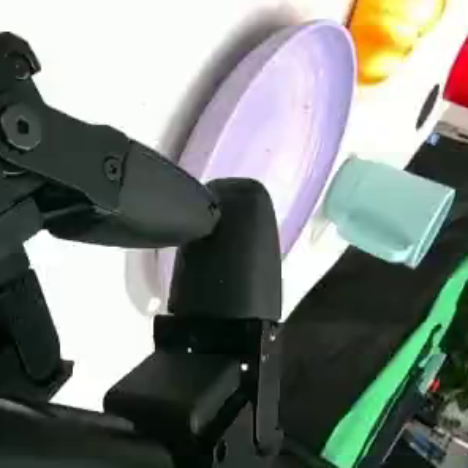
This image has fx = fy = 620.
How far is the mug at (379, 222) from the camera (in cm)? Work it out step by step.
Physical size ≈ 8.2 cm
Edges: (368, 253), (400, 170)
Apparent size = √((400 - 368)² + (253 - 170)²) = 89 px
Distance = focal length × physical size / apparent size = 620 × 8.2 / 89 = 57.1 cm
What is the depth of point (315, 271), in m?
0.657
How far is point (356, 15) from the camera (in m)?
0.402
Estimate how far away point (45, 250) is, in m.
0.266
